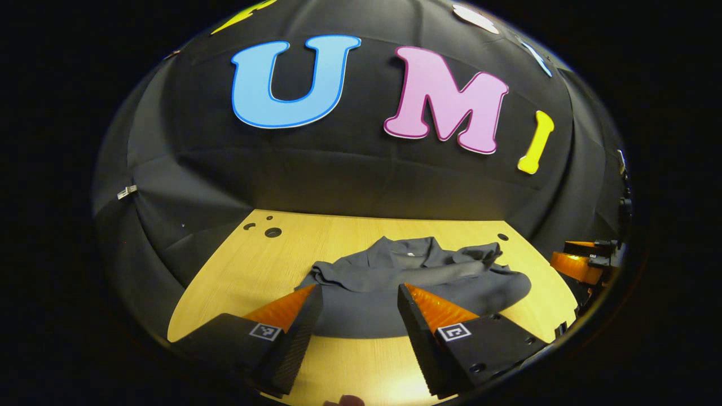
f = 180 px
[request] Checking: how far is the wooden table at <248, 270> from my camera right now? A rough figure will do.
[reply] 35 cm.
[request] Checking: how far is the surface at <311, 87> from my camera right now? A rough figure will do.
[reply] 32 cm.
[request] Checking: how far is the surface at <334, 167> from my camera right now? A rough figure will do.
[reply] 48 cm.
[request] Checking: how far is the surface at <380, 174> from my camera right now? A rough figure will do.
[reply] 50 cm.
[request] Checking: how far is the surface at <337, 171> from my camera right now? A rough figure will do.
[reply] 49 cm.
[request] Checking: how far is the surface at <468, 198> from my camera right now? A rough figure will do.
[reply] 56 cm.
